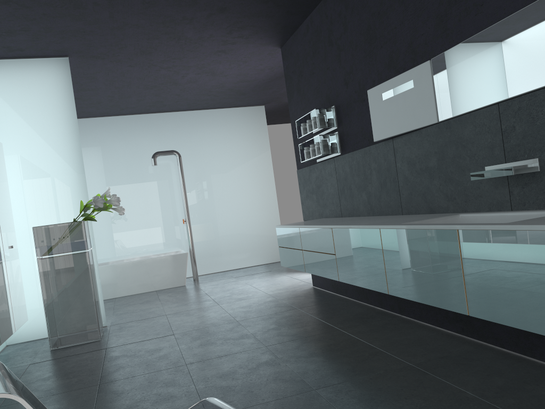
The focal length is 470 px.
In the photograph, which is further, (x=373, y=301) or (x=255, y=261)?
(x=255, y=261)

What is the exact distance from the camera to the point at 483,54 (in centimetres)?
341

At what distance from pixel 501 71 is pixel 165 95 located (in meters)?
7.16

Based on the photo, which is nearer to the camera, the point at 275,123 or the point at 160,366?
the point at 160,366

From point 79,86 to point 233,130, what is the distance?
3.94 m

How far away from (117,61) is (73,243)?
2.90 meters

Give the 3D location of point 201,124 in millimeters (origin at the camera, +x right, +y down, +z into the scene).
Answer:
(-1627, -2073, 10889)

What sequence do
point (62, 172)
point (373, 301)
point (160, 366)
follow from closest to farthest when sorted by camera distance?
point (160, 366)
point (373, 301)
point (62, 172)

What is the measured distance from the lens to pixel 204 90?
9.30 meters

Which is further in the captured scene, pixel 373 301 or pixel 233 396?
pixel 373 301

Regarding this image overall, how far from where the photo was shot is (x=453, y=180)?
394cm

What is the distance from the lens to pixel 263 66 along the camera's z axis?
8.26 metres

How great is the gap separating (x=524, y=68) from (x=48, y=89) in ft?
19.1

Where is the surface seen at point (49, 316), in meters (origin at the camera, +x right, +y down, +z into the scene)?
(-2.67, 1.22, 5.65)

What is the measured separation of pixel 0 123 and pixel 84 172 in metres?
1.21

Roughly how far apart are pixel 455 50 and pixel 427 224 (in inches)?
57.9

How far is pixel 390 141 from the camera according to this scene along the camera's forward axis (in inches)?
187

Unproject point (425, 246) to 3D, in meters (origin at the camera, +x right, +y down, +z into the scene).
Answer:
(1.04, 0.22, 3.21)

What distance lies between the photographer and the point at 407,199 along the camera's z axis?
15.2 feet

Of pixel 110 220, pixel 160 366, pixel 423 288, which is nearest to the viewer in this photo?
pixel 423 288

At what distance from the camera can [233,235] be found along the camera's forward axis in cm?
1105

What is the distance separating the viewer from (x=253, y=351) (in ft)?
14.8

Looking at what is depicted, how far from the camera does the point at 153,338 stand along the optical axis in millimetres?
5538
